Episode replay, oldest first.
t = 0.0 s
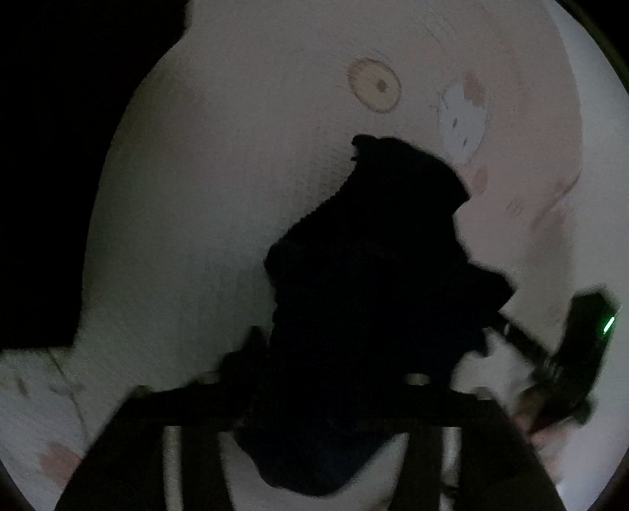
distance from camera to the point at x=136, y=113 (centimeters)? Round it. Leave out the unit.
11

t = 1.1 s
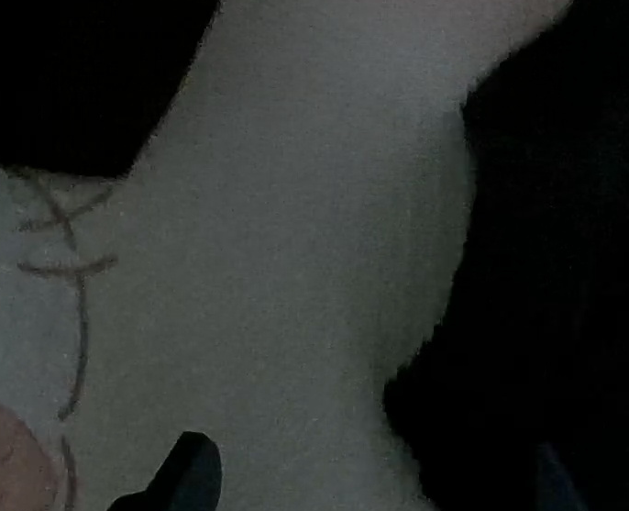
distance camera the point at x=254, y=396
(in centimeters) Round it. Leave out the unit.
15

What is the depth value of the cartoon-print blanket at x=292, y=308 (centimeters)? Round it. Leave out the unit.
16

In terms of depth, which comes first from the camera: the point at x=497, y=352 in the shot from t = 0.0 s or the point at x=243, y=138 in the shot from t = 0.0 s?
point at x=243, y=138 in the shot from t = 0.0 s

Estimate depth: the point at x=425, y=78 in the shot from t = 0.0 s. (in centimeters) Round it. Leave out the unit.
20

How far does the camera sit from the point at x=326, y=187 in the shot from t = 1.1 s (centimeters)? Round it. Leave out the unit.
18

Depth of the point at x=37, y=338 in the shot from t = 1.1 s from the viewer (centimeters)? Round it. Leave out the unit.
13

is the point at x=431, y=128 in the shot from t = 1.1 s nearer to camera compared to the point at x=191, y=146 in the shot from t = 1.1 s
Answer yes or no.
no

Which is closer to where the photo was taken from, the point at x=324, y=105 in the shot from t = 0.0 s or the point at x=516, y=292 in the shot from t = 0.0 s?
point at x=324, y=105 in the shot from t = 0.0 s

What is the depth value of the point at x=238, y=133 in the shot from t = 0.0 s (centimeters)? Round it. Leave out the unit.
15

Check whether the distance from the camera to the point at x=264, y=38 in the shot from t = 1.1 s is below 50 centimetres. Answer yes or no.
yes

